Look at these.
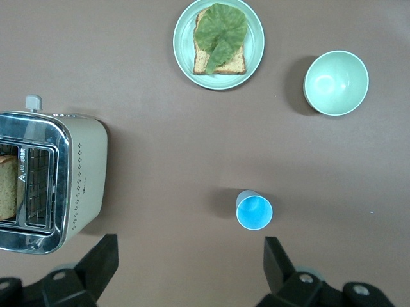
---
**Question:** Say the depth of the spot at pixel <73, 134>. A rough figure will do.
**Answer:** Approximately 0.43 m.

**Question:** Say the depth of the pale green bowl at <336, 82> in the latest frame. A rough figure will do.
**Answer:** Approximately 0.56 m.

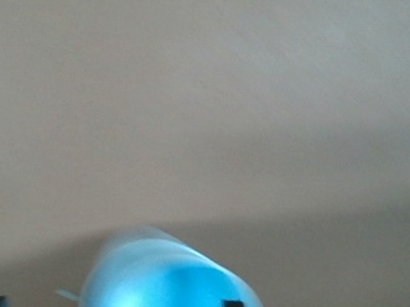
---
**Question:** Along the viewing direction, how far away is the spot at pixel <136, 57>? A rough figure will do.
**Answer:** Approximately 0.32 m.

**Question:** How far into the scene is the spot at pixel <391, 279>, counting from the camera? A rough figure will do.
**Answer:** Approximately 0.38 m.

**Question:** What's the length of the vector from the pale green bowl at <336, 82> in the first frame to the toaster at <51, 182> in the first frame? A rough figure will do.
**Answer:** Approximately 0.61 m.

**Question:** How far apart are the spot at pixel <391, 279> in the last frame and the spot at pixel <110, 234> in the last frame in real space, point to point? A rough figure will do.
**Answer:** Approximately 0.21 m.

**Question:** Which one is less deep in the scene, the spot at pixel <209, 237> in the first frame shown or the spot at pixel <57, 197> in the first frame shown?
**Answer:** The spot at pixel <57, 197> in the first frame shown.

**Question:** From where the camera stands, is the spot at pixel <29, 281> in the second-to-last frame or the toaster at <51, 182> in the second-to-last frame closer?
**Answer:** The toaster at <51, 182> in the second-to-last frame.

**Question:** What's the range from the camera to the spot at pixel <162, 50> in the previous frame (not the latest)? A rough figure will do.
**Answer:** Approximately 0.56 m.

